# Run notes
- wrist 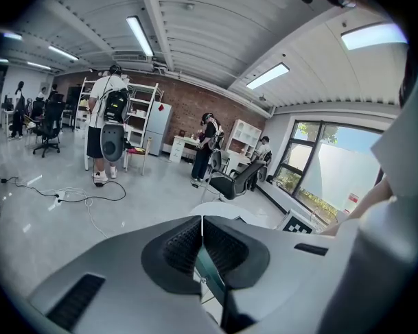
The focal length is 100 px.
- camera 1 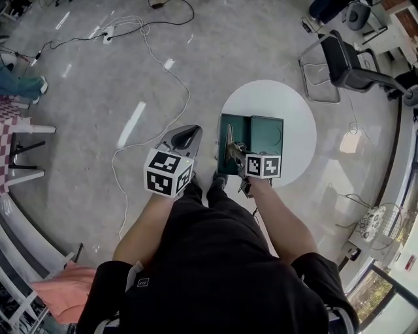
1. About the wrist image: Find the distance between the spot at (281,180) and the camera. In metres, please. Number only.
2.91
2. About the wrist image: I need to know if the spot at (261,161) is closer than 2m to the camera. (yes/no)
Yes
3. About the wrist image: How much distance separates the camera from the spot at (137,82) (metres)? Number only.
2.36
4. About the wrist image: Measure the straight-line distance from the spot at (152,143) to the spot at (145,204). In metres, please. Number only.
2.08
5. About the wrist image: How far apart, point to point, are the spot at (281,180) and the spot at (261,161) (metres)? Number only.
2.47
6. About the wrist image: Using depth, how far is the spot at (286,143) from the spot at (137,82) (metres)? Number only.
5.24
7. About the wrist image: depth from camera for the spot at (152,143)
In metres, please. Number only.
2.67
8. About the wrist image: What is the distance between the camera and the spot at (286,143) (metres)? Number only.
2.84
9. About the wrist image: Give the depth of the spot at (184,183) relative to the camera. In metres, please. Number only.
2.01
